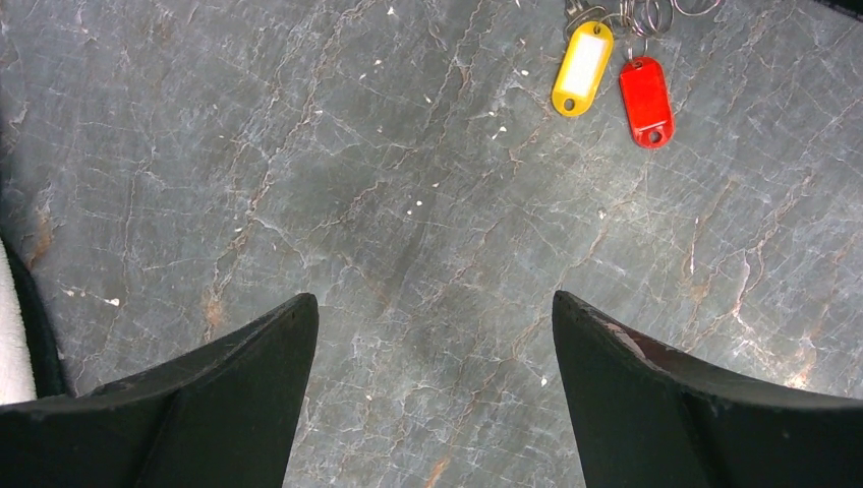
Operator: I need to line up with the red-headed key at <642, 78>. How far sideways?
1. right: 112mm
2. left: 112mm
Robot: 1
